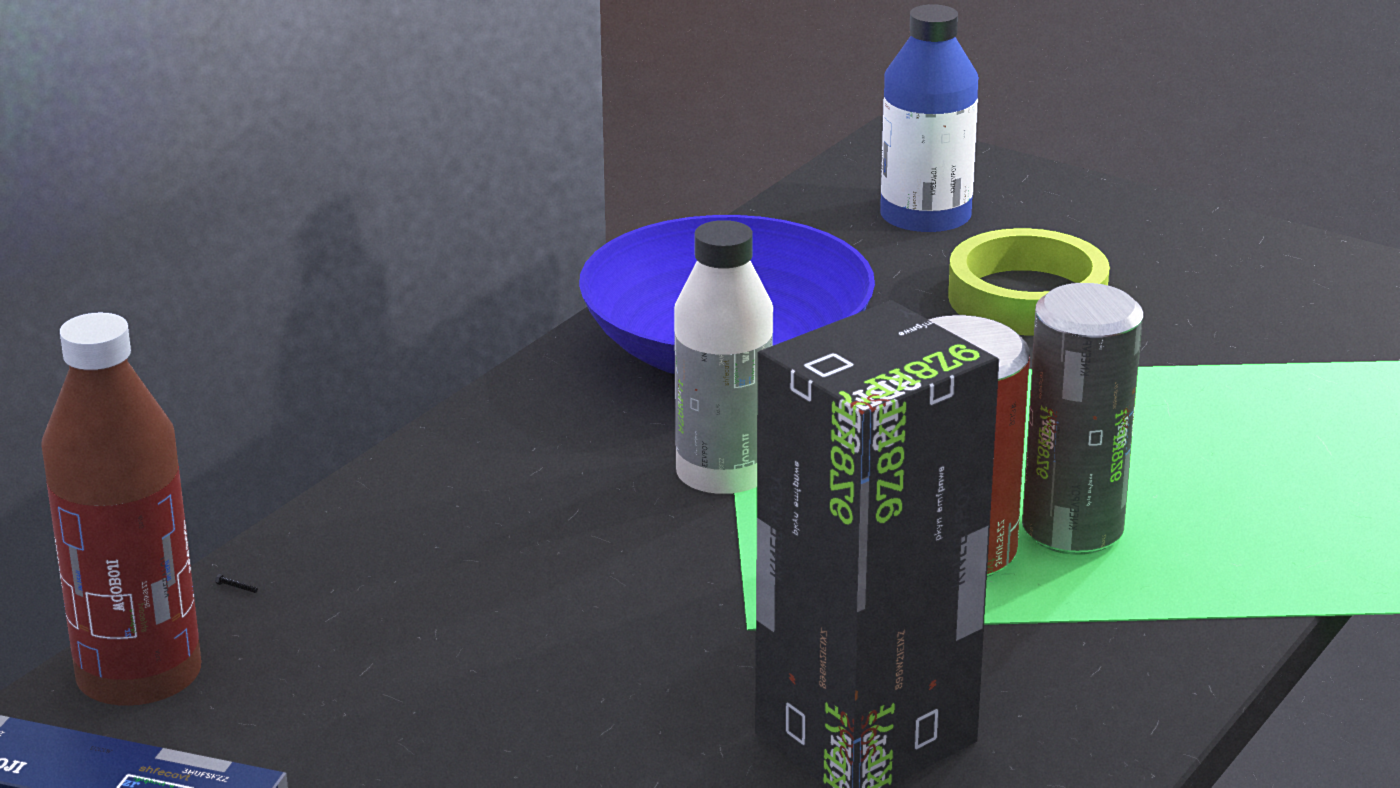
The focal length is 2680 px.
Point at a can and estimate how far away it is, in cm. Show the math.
Position in the image: (1081, 417)
Edge pixels: (1073, 554), (1091, 283)
Size in pixels = √((1091 - 1073)² + (554 - 283)²) = 272 px
Physical size ≈ 14.1 cm
Distance from the camera = focal length × physical size / size in pixels = 2680 × 14.1 / 272 = 138.9 cm
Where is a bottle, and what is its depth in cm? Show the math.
Position in the image: (929, 127)
Edge pixels: (883, 116), (975, 119)
Size in pixels = √((975 - 883)² + (119 - 116)²) = 92 px
Physical size ≈ 5.8 cm
Distance from the camera = focal length × physical size / size in pixels = 2680 × 5.8 / 92 = 169.0 cm
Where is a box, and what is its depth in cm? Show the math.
Position in the image: (872, 544)
Edge pixels: (756, 543), (988, 544)
Size in pixels = √((988 - 756)² + (544 - 543)²) = 232 px
Physical size ≈ 10.3 cm
Distance from the camera = focal length × physical size / size in pixels = 2680 × 10.3 / 232 = 119.0 cm
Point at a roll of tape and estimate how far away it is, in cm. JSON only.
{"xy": [1013, 257], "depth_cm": 165.8}
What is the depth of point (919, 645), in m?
1.185
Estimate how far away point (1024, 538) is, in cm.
139.2
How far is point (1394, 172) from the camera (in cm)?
358.1
